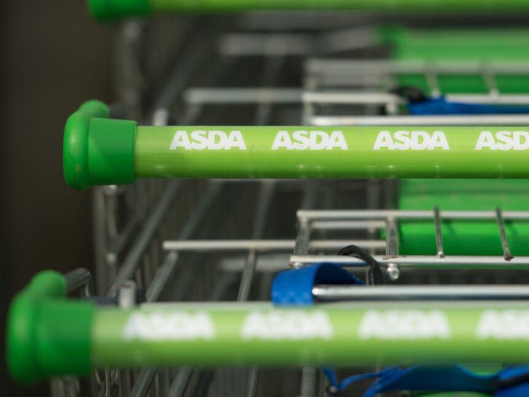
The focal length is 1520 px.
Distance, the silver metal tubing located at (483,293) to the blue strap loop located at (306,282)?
about 9.0 centimetres
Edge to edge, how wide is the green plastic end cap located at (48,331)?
about 5.0 centimetres
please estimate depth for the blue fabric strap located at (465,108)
about 96.5 centimetres
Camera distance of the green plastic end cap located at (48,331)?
about 70.9 centimetres
